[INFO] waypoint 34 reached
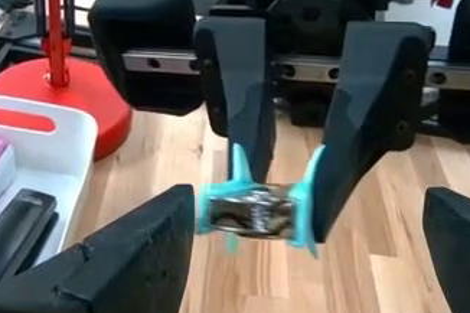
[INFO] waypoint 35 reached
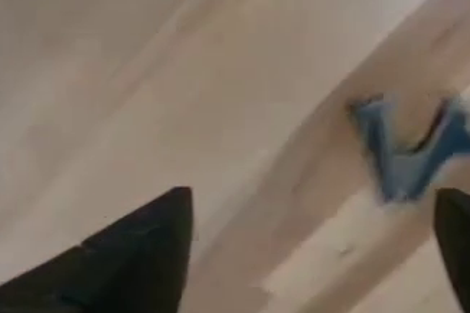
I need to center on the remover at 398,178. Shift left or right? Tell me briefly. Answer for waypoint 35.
To center on the remover at 398,178, the arm must translate right.

